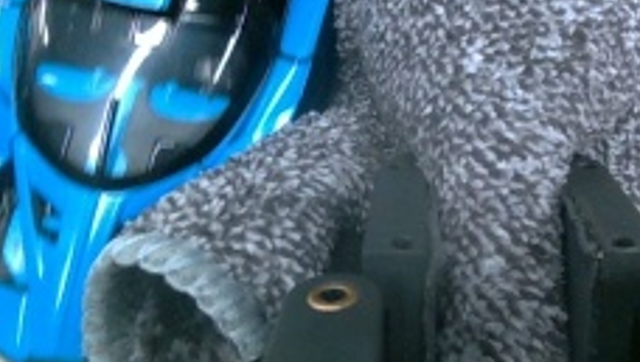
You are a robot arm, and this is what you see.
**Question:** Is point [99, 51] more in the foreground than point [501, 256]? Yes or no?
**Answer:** No.

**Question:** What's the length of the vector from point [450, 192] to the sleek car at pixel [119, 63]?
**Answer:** roughly 6.4 cm

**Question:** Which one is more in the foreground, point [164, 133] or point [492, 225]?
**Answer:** That's point [492, 225].

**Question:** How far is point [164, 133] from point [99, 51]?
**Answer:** approx 1.8 cm

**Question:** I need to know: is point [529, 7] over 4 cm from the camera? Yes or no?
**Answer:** Yes.

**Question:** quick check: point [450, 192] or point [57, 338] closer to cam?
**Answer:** Closer: point [450, 192]

